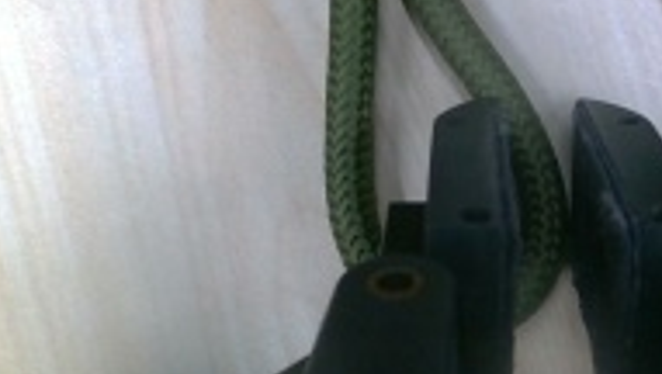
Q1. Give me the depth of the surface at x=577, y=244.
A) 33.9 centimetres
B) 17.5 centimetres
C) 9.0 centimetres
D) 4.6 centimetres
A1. C

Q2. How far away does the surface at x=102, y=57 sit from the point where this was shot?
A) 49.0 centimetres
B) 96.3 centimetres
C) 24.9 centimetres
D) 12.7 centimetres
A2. D

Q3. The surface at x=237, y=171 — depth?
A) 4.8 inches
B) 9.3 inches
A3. A

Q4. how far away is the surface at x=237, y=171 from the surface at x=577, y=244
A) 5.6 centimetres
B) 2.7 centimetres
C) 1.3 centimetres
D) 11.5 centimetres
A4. A

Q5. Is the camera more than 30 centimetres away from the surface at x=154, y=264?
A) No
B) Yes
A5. A

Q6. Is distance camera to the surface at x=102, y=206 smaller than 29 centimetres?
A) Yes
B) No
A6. A

